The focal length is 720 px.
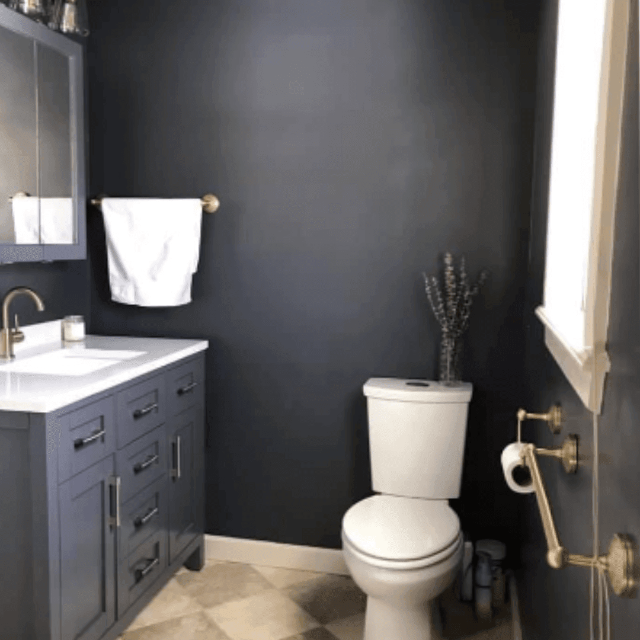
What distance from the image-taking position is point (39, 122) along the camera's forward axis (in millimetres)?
2297

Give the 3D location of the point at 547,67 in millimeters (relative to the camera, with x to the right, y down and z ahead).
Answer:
(670, -744, 2123)

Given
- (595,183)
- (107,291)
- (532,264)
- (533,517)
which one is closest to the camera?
(595,183)

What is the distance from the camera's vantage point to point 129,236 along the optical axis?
105 inches

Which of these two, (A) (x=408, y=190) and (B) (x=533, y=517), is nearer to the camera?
(B) (x=533, y=517)

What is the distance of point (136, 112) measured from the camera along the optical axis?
2791 mm

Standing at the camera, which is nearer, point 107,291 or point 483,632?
point 483,632

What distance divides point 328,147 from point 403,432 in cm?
106

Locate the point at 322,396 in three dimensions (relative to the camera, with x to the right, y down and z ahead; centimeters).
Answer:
(1, 29, 271)

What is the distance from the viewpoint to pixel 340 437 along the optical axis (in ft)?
8.89

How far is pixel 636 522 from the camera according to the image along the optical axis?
2.43ft

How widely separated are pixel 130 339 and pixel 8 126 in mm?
931

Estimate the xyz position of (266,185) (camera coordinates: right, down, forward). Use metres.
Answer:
(-0.20, -0.50, 2.69)

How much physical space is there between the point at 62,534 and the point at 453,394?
4.16 feet

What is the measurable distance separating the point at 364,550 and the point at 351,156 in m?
1.38

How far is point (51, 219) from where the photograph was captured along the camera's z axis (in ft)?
7.77

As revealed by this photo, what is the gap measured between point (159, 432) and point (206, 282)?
681 millimetres

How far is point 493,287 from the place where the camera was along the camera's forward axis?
2551 millimetres

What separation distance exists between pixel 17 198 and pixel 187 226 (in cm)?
63

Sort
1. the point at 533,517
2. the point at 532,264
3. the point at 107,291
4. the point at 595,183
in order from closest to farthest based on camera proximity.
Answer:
the point at 595,183 → the point at 533,517 → the point at 532,264 → the point at 107,291

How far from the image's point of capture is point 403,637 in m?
2.10

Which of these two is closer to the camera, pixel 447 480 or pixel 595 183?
pixel 595 183

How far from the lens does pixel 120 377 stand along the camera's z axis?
6.68ft
